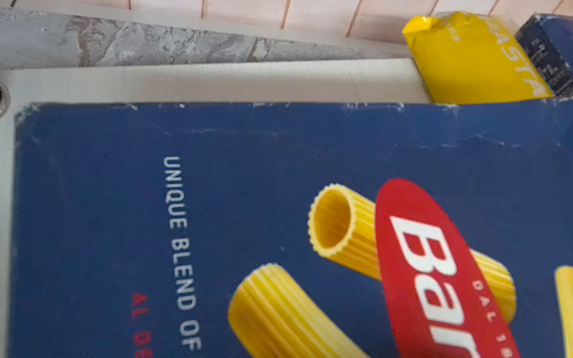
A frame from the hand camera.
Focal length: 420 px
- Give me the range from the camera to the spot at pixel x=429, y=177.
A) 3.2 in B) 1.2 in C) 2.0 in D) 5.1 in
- D)
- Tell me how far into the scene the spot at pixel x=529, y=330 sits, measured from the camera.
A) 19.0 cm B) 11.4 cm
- B)
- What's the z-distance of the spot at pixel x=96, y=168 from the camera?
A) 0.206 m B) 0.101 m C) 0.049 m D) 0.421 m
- B)
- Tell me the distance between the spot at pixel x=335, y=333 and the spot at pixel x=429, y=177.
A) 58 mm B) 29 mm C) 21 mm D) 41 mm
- A)
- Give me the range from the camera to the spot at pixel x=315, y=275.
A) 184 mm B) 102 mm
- B)
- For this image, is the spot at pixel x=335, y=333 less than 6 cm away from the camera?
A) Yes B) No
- B)
